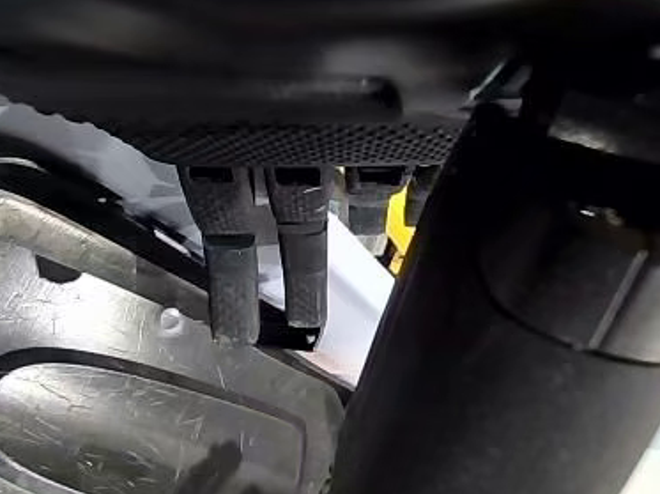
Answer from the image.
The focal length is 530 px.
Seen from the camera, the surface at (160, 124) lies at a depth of 7.4 centimetres.
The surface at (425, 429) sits 6.2 centimetres from the camera.
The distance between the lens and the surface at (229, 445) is 22.3 centimetres.
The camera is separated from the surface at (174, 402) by 20.1 centimetres.
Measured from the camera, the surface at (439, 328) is 6.0 centimetres away.
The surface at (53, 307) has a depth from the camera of 16.9 centimetres.
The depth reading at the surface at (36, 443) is 16.9 centimetres.
